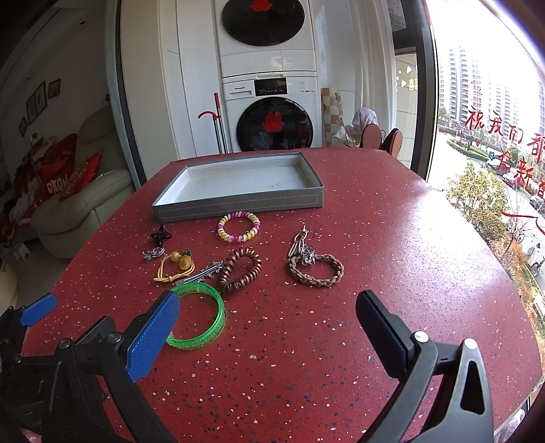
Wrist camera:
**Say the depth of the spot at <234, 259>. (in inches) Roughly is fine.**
9 inches

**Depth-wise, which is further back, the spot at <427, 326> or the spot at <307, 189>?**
the spot at <307, 189>

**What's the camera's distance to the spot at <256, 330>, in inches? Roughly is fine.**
7 inches

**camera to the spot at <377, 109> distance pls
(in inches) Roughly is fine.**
37 inches

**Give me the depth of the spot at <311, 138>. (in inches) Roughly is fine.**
49 inches

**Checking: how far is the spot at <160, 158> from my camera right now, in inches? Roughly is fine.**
41 inches

